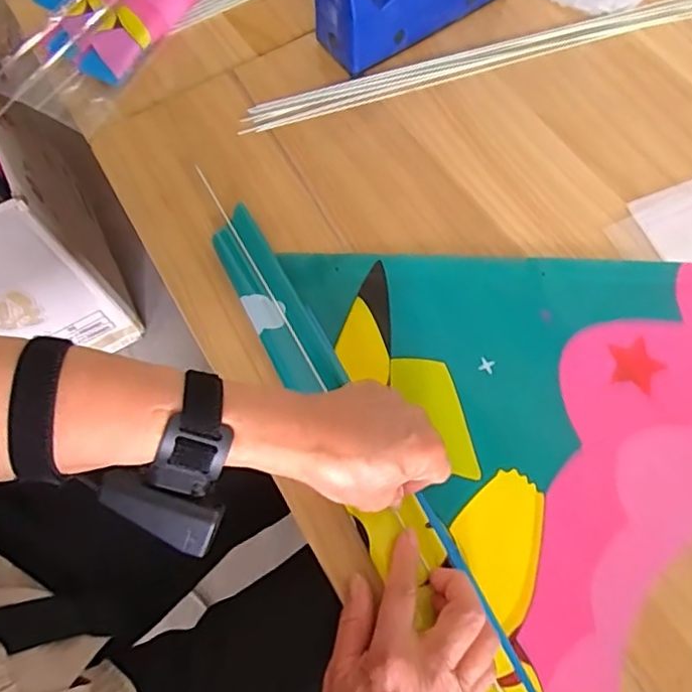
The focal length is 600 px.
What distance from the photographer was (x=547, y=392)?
0.459 m

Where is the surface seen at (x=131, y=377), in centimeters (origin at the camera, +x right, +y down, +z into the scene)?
(-11.6, 1.5, 32.8)

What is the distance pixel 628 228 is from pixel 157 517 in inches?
16.79

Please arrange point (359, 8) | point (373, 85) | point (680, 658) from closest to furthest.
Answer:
point (680, 658) < point (359, 8) < point (373, 85)

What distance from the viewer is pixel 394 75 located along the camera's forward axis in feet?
1.860

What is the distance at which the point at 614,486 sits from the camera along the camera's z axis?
1.420 ft

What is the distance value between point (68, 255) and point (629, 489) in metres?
0.715

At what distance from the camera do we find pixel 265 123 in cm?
55.6

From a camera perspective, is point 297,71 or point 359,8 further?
point 297,71

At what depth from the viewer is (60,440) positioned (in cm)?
31.2

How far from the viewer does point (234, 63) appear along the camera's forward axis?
0.586 meters

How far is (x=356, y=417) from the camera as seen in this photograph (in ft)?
1.194

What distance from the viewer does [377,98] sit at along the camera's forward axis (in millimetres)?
564

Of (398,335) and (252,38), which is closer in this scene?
(398,335)

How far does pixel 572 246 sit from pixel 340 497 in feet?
0.991

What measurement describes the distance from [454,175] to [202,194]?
23.0 cm

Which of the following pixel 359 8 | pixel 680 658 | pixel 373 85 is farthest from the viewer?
pixel 373 85

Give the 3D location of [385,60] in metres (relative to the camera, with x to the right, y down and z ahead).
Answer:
(0.040, -0.289, 0.571)

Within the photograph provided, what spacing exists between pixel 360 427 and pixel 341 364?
11.9 cm

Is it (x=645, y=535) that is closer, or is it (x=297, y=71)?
(x=645, y=535)

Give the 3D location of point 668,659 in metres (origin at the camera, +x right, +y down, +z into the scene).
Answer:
(0.204, 0.194, 0.398)

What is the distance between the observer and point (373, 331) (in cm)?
47.8

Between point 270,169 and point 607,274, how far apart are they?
0.309 m
